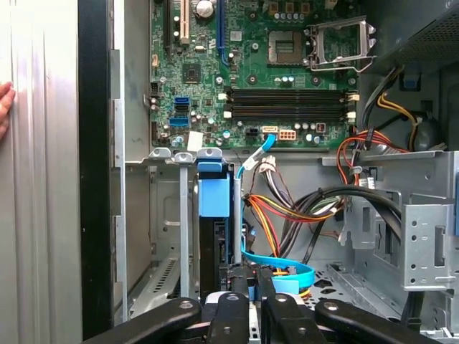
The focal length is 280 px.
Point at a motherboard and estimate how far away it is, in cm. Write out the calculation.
Location: (246, 71)
Opposite edges: (150, 75), (357, 75)
Size in pixels = 357 - 150 = 207 px
Physical size: about 24.5 cm
Depth = focal length * physical size / size in pixels = 280 * 24.5 / 207 = 33.1 cm
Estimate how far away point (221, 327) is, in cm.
9.1
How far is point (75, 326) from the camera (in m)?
0.36
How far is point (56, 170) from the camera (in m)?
0.35
